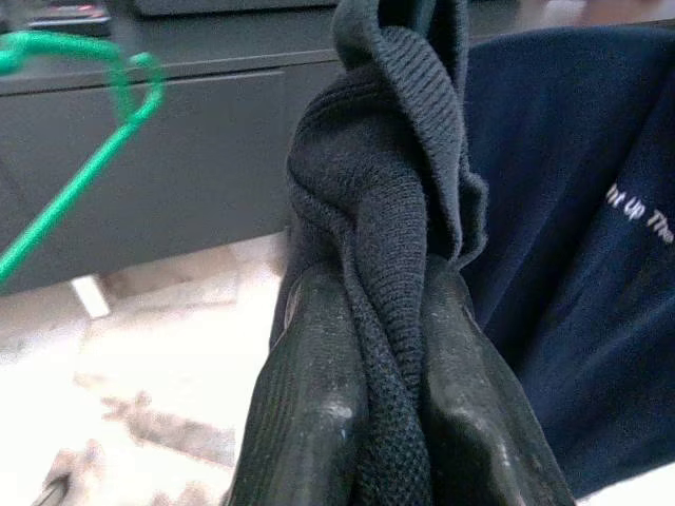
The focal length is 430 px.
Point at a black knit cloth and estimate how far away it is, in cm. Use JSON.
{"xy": [385, 192], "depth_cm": 7.3}
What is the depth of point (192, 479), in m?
0.681
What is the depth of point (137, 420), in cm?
73.3
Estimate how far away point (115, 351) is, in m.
0.816
